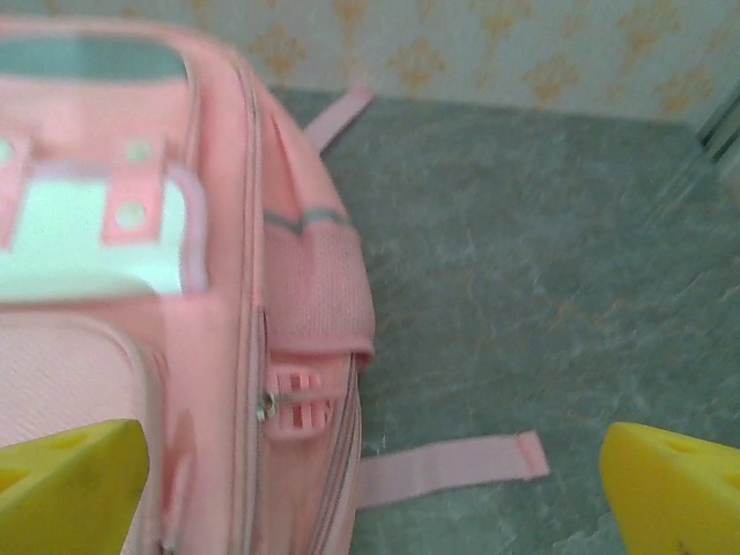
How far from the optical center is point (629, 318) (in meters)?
0.344

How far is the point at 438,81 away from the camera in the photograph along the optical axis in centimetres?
47.9

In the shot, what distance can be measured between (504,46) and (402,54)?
0.333ft

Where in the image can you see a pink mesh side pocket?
(312, 289)

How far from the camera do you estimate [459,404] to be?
0.293 meters

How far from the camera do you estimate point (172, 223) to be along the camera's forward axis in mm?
200

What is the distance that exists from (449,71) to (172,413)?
429 mm

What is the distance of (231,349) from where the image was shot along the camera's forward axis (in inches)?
7.54

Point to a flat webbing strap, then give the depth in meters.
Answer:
(445, 464), 0.268 meters

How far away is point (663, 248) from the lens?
15.38 inches

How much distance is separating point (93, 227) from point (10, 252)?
0.103 ft

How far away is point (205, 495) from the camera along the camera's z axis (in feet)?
0.532

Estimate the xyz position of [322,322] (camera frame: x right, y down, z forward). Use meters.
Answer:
(-0.028, 0.026, 0.241)

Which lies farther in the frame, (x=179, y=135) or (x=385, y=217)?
(x=385, y=217)

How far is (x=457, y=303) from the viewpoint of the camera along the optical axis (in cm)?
33.9

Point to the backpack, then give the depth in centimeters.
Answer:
[231,289], 20.6 centimeters

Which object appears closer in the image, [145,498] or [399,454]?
[145,498]

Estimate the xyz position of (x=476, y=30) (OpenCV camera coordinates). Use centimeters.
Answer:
(9.9, -23.6, 43.6)

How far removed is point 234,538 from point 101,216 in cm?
14.4

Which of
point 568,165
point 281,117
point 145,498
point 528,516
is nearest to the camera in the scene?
point 145,498
